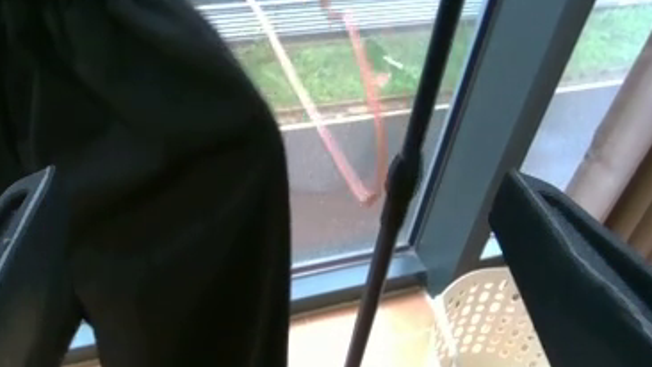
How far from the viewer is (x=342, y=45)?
1089 millimetres

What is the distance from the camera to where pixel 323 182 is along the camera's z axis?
1.277 meters

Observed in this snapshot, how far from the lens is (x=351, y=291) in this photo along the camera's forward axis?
1.474 m

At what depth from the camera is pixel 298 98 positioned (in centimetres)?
112.4

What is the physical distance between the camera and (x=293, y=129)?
116.9 centimetres

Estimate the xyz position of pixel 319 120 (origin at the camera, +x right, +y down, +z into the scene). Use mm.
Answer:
(-19, -125, 1168)

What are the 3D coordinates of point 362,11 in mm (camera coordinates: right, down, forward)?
(57, -301, 1054)

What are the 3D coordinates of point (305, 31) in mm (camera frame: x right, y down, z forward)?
(-41, -266, 1033)

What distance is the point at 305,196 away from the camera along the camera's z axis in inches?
50.79

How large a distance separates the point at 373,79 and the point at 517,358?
0.668 metres

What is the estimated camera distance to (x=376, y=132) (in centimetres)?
125.5

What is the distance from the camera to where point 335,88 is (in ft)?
3.707

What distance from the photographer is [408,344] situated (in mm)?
1458

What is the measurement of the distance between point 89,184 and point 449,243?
4.056 ft
